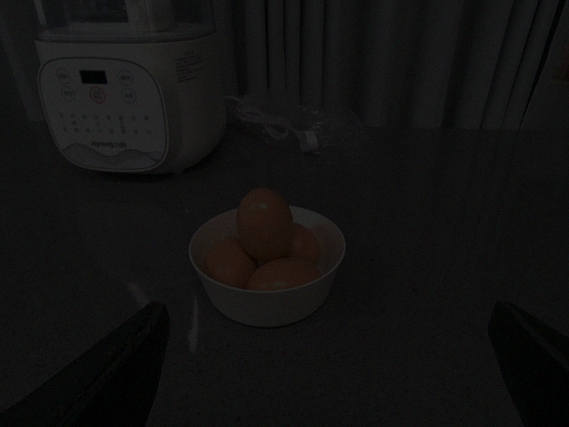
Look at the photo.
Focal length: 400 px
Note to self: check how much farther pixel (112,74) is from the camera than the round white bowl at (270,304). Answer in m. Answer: 0.168 meters.
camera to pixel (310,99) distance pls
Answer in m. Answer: 0.689 meters.
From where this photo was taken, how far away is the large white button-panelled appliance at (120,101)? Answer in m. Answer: 0.445 meters.
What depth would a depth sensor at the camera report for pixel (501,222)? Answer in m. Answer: 0.417 meters.
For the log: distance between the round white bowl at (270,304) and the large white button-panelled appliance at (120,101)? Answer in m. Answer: 0.312 meters.
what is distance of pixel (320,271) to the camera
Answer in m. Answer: 0.296 meters.
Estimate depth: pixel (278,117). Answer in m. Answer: 0.637 meters.
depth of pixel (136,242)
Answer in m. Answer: 0.389 meters.
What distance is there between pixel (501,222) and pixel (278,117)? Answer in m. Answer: 0.365 meters.
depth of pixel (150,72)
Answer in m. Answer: 0.428 meters.
